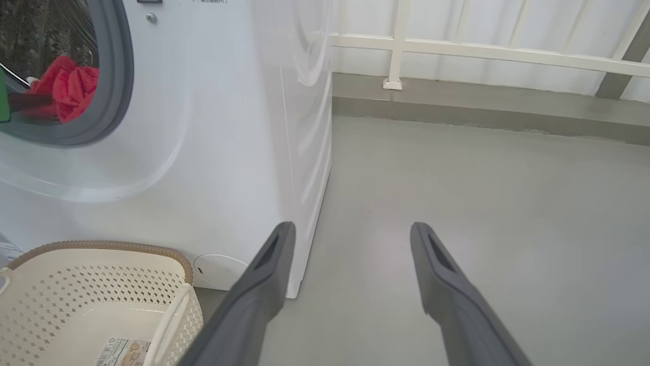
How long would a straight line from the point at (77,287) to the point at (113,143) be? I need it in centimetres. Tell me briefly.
~28.2 centimeters

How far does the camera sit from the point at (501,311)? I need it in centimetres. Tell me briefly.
42.6 centimeters or so.

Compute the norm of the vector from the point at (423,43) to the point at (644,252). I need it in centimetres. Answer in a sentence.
I get 79.3 centimeters.

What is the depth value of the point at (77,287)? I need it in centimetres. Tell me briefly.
About 46.3 centimeters.

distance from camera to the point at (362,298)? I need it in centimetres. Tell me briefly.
Estimated at 46.6 centimeters.

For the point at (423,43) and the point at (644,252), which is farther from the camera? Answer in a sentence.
The point at (423,43) is more distant.

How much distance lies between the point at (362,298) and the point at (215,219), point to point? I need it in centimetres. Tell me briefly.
roughly 26.3 centimeters

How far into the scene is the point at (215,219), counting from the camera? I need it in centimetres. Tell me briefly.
About 36.8 centimeters from the camera.

